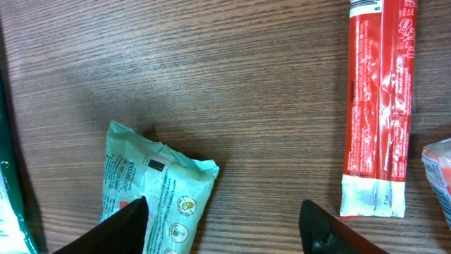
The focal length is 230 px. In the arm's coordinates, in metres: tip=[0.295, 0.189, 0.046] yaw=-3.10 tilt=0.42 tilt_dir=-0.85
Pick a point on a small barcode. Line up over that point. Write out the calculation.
Small barcode: pixel (444, 198)
Where the gripper would land: (247, 170)
Error right in the picture ≈ 0.099 m
Error up in the picture ≈ -0.001 m
Picture right, in the arm's axes = (cos(yaw), sin(yaw)) = (cos(-3.10), sin(-3.10)) = (-0.999, -0.042)
Picture up, in the arm's axes = (-sin(yaw), cos(yaw)) = (0.042, -0.999)
Move = error right × picture right + error up × picture up = 0.099 × (-0.999, -0.042) + (-0.001) × (0.042, -0.999) = (-0.099, -0.003) m
Target = tip + move = (0.295, 0.189) + (-0.099, -0.003) = (0.196, 0.186) m
Distance to move = √((-0.099)² + (-0.003)²) = 0.099 m
Lined up to begin with (within 0.02 m)? 0.099 ≥ 0.02, so no
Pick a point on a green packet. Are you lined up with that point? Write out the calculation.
Green packet: pixel (149, 171)
Where the gripper would land: (247, 170)
Error right in the picture ≈ -0.057 m
Error up in the picture ≈ 0.001 m
Picture right, in the arm's axes = (cos(yaw), sin(yaw)) = (cos(-3.10), sin(-3.10)) = (-0.999, -0.042)
Picture up, in the arm's axes = (-sin(yaw), cos(yaw)) = (0.042, -0.999)
Move = error right × picture right + error up × picture up = -0.057 × (-0.999, -0.042) + 0.001 × (0.042, -0.999) = (0.057, 0.001) m
Target = tip + move = (0.295, 0.189) + (0.057, 0.001) = (0.352, 0.190) m
Distance to move = √(0.057² + 0.001²) = 0.057 m
Lined up (within 0.02 m)? 0.057 ≥ 0.02, so no
